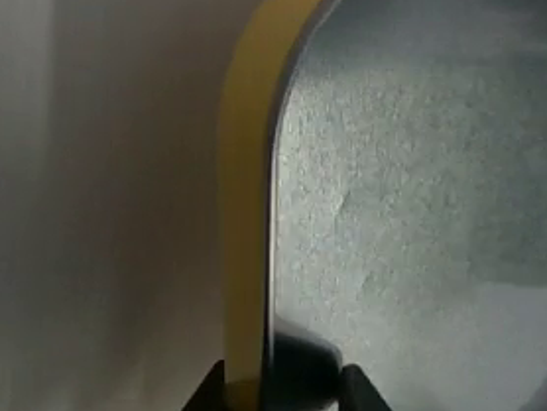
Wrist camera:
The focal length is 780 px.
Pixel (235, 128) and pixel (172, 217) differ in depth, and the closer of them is pixel (235, 128).
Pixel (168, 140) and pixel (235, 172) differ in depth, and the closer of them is pixel (235, 172).
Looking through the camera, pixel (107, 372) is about 14.7 centimeters away.
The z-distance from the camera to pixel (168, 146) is 13.2 centimeters.
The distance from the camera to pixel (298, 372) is 13.7 centimeters.
